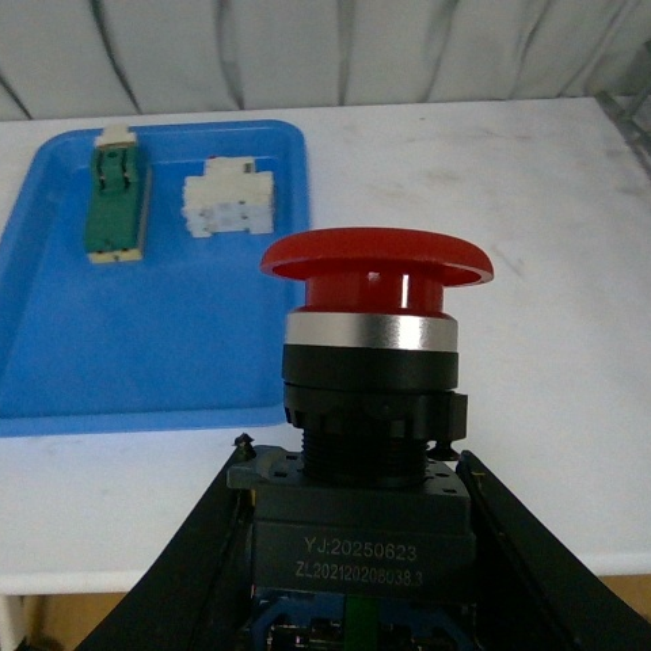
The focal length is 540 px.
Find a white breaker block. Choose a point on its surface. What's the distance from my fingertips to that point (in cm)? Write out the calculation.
Where the fingertips would meet: at (346, 447), depth ≈ 10.2 cm
White breaker block: at (225, 200), depth ≈ 47.4 cm
Ahead = object depth - fingertip depth = 47.4 - 10.2 = 37.2 cm
Right of the fingertips ≈ -7.3 cm
Down from the fingertips ≈ -13.8 cm
Straight-line distance = √(ahead² + right² + down²) = √(37.2² + (-7.3)² + (-13.8)²) = 40.3 cm
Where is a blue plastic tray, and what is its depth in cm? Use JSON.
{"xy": [159, 342], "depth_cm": 43.3}
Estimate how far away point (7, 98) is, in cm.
57.8
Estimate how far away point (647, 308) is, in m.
0.438
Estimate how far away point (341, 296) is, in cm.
8.2
